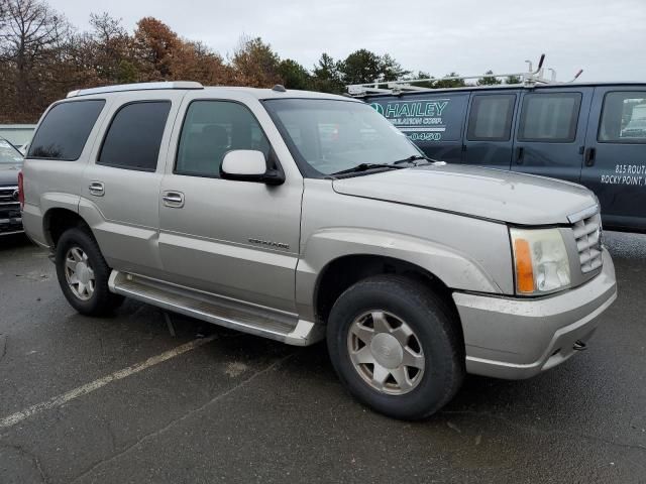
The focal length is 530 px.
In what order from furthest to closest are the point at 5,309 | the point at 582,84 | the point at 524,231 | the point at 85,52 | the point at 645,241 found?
1. the point at 85,52
2. the point at 645,241
3. the point at 582,84
4. the point at 5,309
5. the point at 524,231

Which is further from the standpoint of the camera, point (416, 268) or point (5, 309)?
point (5, 309)

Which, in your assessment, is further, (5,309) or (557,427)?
(5,309)

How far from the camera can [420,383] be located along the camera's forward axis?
9.23 feet

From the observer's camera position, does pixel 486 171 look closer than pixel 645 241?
Yes

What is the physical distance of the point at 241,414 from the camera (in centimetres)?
307

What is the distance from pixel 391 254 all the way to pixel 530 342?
788 mm

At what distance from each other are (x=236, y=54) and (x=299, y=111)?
44.8 m

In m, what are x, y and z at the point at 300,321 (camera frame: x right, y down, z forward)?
(-0.14, 0.49, 3.26)

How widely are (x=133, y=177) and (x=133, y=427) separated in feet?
6.00

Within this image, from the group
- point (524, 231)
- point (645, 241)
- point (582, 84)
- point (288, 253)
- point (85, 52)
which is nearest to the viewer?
point (524, 231)

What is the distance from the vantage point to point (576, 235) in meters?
2.77

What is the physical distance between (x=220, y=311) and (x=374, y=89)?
18.5 ft

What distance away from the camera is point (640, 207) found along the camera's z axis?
5824 mm

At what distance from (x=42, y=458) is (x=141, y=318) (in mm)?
2042

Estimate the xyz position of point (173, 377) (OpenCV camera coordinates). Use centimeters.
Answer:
(-100, 91, 354)

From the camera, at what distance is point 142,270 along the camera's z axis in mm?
4094

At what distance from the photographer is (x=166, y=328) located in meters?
4.45

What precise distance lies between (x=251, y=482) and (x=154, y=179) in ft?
7.29

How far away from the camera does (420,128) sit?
741cm

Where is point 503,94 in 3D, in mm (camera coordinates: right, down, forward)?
(2302, -1889, 6750)

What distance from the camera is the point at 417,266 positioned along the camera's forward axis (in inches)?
109

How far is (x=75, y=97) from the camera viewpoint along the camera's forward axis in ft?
15.7
